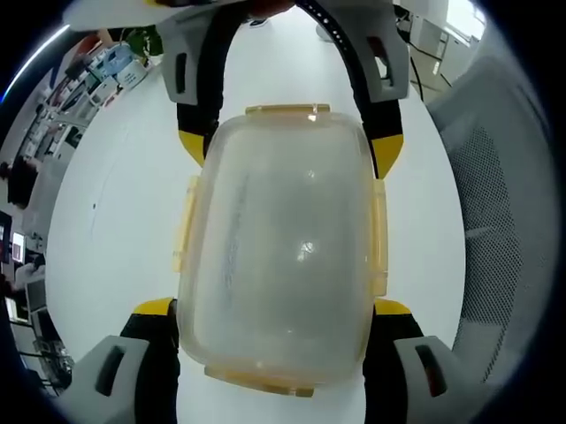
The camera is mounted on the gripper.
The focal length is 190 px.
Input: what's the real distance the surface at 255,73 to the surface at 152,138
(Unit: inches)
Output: 8.3 inches
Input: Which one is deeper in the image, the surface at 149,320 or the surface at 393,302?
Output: the surface at 393,302
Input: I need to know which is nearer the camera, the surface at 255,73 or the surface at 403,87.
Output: the surface at 403,87
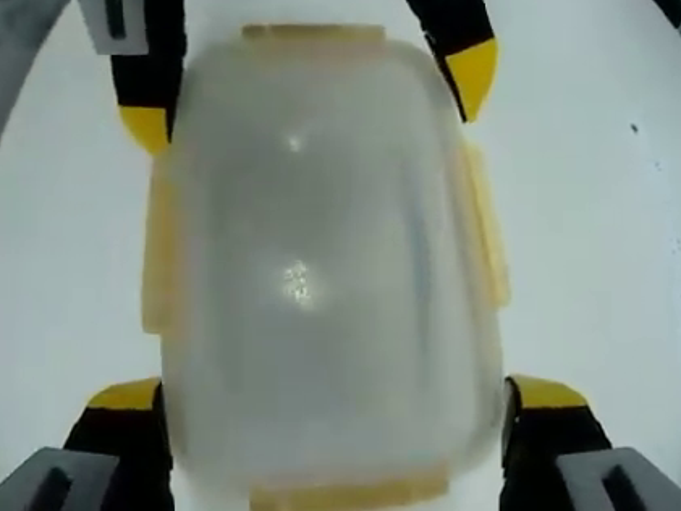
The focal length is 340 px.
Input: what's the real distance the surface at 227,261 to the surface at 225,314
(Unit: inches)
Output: 0.8 inches
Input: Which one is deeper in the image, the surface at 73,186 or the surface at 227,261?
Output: the surface at 73,186
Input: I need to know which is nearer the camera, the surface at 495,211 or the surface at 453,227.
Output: the surface at 453,227
